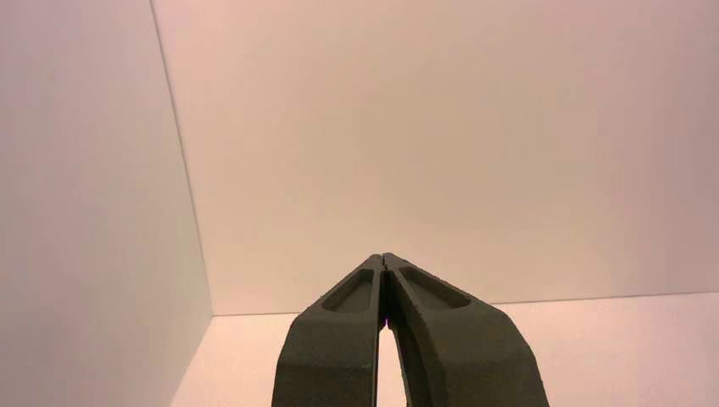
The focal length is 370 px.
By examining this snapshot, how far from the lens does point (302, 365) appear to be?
0.070 metres

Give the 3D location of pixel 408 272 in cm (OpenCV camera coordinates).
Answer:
(1.6, 2.1, 11.7)

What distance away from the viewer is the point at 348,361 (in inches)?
2.76

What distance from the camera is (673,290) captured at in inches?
27.40

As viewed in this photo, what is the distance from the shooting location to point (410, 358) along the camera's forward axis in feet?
0.350

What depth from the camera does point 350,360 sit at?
7.0 centimetres

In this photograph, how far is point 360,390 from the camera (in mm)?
68

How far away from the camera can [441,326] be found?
0.081m

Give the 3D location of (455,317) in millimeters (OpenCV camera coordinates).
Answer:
(22, 25, 84)

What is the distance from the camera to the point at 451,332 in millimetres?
78

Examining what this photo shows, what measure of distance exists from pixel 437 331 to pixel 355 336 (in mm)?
18

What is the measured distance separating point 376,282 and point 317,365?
0.042 metres

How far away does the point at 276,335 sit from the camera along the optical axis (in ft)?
2.112

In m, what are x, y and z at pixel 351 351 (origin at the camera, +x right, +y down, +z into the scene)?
(-0.001, 0.029, 0.072)
